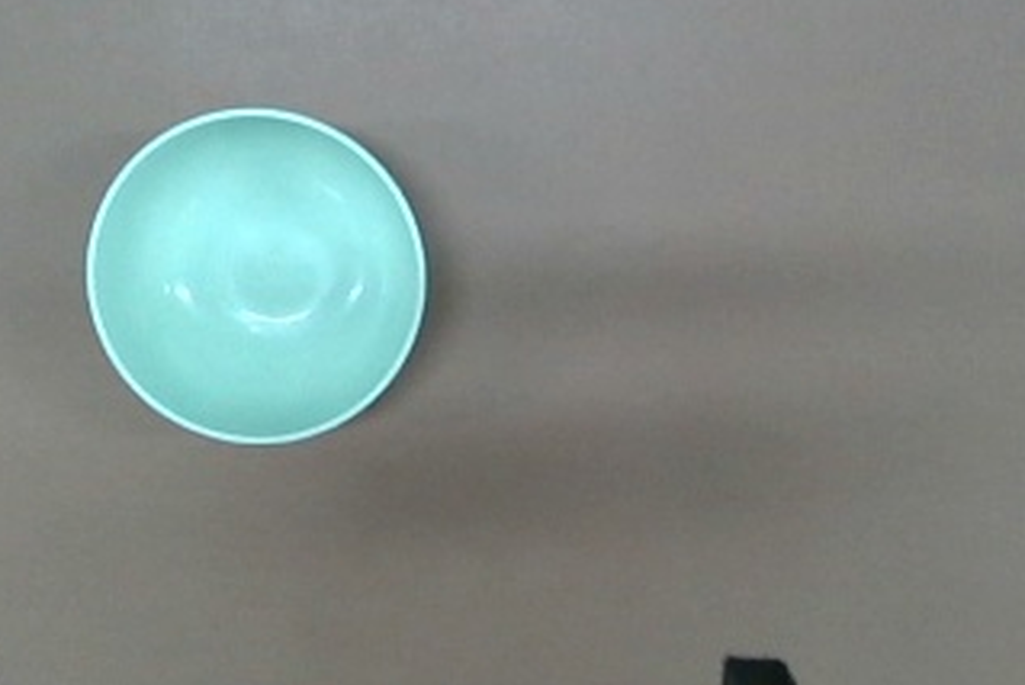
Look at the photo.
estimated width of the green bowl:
14cm
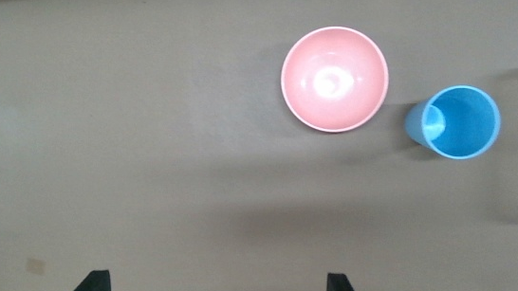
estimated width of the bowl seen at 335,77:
13cm
